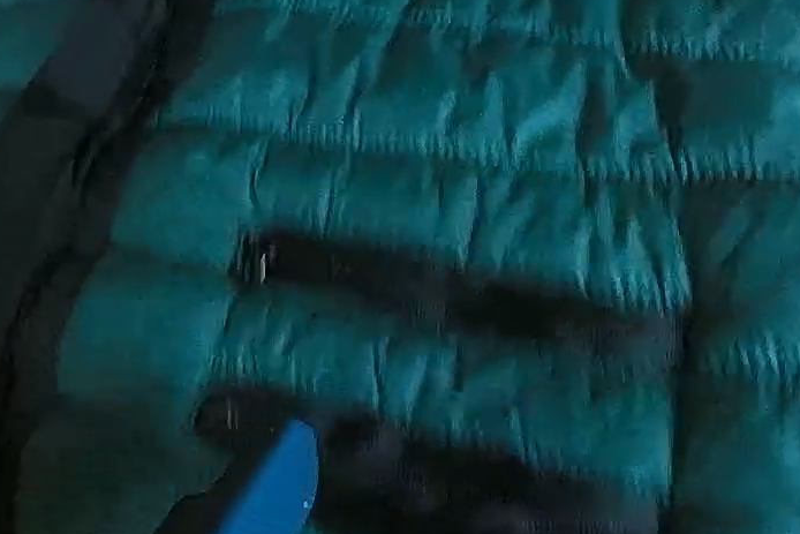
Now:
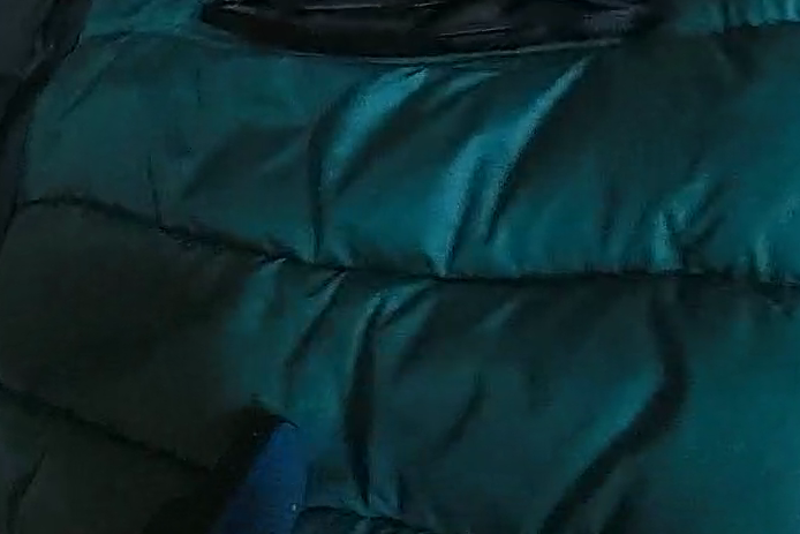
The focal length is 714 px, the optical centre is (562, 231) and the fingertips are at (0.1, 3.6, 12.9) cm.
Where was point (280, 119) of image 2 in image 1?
out of view
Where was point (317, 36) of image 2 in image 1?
[336, 490]
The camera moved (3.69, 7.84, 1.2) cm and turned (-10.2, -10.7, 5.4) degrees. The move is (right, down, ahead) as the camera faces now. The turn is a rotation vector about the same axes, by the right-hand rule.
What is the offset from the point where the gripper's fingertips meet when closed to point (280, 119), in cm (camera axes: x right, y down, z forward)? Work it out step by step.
In image 1: out of view, so can't triangulate
Estimated depth: about 13.5 cm
Right of the camera: about -5.7 cm
Down from the camera: about -2.3 cm
From the fingertips = (right, down, depth) - fingertips = (-5.7, -2.3, 13.5) - (0.1, 3.6, 12.9) = (-5.8, -5.9, 0.6) cm
Between the fingers? no
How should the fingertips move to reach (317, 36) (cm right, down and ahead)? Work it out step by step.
In image 1: (336, 490)
Lens distortion: too large to triangulate
Estimated depth: about 14.2 cm
Right of the camera: about -5.2 cm
Down from the camera: about -4.2 cm
From the fingertips = (right, down, depth) - fingertips = (-5.2, -4.2, 14.2) - (0.1, 3.6, 12.9) = (-5.3, -7.8, 1.3) cm
Between the fingers? no
